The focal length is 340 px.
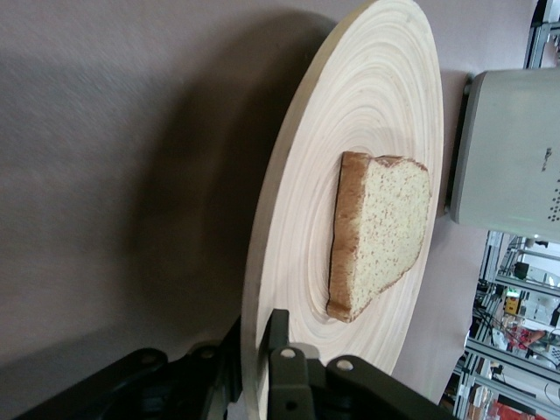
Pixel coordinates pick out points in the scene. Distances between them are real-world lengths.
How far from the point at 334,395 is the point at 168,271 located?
3.50 inches

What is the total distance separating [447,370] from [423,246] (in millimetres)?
835

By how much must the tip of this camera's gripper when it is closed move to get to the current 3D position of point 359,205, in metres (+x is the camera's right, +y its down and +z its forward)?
(0.059, -0.068, 0.053)

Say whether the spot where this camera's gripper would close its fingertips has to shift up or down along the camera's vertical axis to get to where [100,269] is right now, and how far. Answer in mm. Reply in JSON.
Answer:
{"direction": "up", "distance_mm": 41}

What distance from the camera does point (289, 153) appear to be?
0.12m

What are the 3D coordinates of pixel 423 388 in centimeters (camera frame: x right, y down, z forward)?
(30.7, 37.9, 73.0)

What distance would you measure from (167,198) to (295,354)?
0.08 metres

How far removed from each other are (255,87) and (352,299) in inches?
5.83

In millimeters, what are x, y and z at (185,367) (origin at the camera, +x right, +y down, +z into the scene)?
(-32, 51, 111)

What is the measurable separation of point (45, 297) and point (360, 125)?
0.19 m

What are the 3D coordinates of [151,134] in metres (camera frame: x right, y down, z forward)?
(-0.052, -0.032, 0.135)

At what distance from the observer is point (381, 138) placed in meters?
0.25

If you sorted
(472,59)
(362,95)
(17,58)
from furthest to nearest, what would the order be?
(472,59) > (362,95) > (17,58)

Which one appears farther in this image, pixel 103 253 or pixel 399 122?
pixel 399 122

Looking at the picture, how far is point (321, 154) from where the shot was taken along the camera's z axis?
0.20 metres

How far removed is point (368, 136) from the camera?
0.24 m

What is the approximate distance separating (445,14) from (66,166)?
42.9 centimetres

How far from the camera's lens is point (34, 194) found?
0.353 feet

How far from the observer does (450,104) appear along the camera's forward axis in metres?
0.47

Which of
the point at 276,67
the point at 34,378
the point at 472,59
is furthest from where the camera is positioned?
the point at 472,59

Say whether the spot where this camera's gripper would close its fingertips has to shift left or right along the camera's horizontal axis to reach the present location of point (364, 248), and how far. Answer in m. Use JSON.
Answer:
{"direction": "right", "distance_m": 0.066}

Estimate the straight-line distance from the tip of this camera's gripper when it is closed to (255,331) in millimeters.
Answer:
45

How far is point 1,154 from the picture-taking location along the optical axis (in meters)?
0.10

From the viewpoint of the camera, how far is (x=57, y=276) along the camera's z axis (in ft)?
0.39

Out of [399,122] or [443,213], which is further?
[443,213]

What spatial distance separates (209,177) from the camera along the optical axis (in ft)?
0.53
